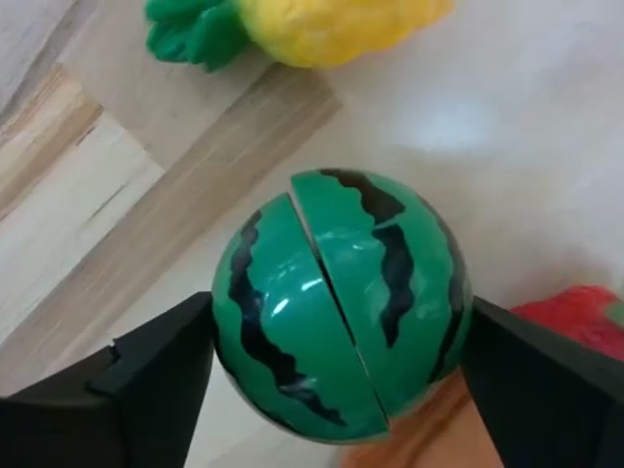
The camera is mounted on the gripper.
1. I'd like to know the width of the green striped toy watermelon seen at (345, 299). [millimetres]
55
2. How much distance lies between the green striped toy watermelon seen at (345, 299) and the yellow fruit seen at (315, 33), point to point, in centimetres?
5.3
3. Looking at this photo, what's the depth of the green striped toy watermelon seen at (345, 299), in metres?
0.077
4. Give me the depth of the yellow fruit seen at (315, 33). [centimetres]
8.4
